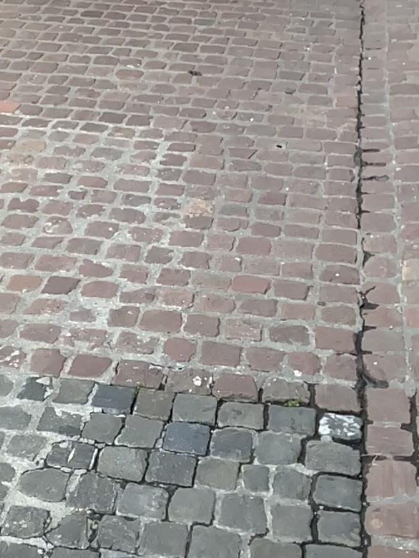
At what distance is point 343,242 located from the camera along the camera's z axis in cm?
302

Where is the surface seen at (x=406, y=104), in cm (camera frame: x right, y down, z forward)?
(72, -64, 393)

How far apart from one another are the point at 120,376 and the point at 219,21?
2702mm

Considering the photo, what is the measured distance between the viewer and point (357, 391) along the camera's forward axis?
7.93ft

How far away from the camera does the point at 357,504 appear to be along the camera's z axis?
2103 millimetres

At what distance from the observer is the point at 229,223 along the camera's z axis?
3.11m

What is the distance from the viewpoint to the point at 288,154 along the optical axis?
3552mm

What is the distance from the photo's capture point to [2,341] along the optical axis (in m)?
2.53

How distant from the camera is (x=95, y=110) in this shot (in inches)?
150

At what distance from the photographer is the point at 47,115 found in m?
3.76

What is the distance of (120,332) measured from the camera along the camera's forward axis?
259cm

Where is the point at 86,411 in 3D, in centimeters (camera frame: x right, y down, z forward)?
(-27, 29, 231)

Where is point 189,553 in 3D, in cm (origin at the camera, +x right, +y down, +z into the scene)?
(-4, 52, 196)
